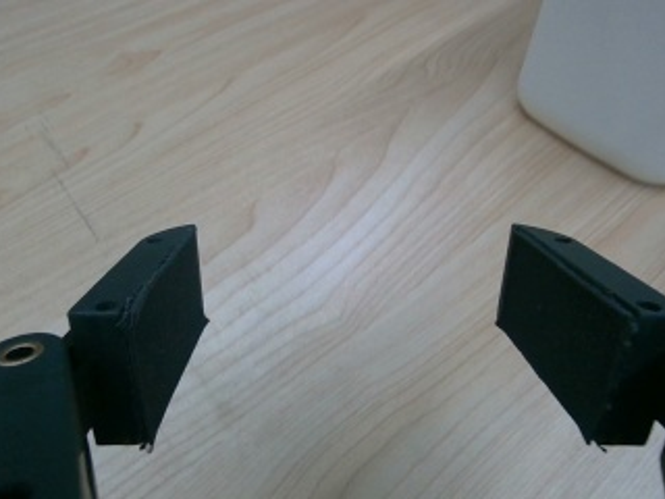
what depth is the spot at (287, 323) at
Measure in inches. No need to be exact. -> 7 inches
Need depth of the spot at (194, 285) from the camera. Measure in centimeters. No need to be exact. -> 10 centimeters
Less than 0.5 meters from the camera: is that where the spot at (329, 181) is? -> yes
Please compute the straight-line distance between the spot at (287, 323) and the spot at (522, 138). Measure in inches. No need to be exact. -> 6 inches
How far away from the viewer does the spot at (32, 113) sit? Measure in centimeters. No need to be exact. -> 27 centimeters
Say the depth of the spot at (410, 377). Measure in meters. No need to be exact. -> 0.17 meters
